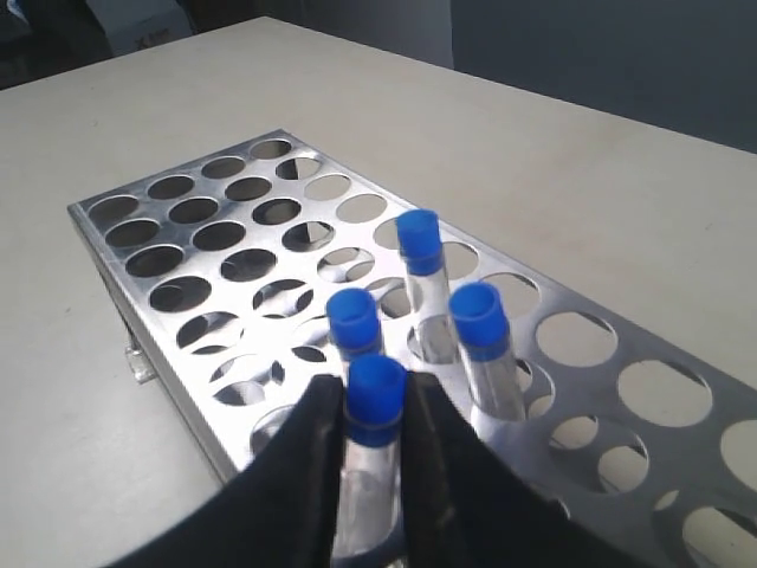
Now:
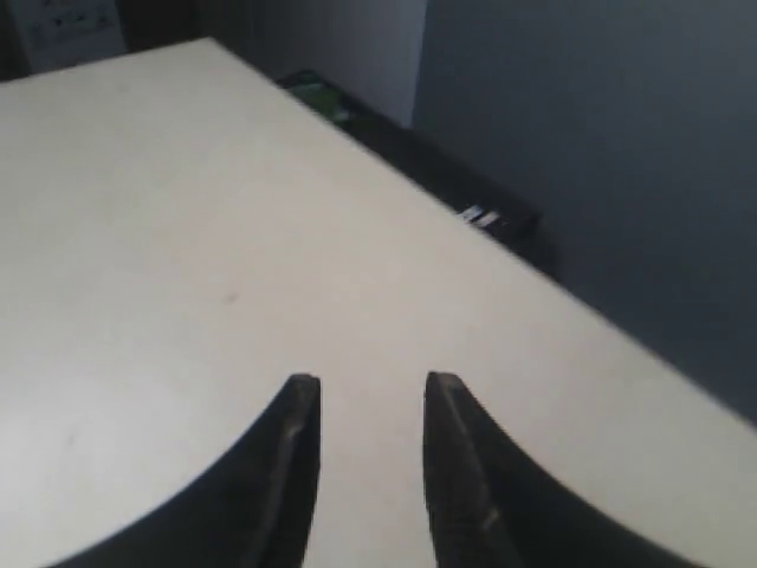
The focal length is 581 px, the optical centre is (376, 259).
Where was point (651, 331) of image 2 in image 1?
hidden
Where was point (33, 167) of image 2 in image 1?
[137, 98]
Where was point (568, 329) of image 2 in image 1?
[563, 120]
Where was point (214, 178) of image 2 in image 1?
[271, 83]
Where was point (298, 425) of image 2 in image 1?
on the gripper
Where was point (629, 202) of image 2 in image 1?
[654, 83]
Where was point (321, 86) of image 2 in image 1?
hidden
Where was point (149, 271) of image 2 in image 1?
[224, 135]
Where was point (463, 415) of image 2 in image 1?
on the gripper
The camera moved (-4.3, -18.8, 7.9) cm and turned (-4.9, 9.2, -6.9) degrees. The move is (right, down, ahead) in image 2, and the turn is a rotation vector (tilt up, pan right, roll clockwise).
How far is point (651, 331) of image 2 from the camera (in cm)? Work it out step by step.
Match in image 1: hidden, so can't triangulate
Estimated depth ≈ 75.5 cm
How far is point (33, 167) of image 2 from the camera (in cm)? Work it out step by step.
Match in image 1: (137, 98)
Lens distortion: small
With the camera's turn undone = (137, 98) rotated by (4.9, -9.2, 6.9) degrees = (37, -10)
Parallax in y = -10 - 167 = -177 px
Pixels from centre = -10 - 259 = -269 px
Depth = (focal length · move down - pixels from centre · move ahead) / parallax = (581 · (-18.8) - (-269) · 7.9) / (-177) = (-10922.8 - (-2125.1)) / (-177) = -8797.7 / (-177) = 49.7 cm
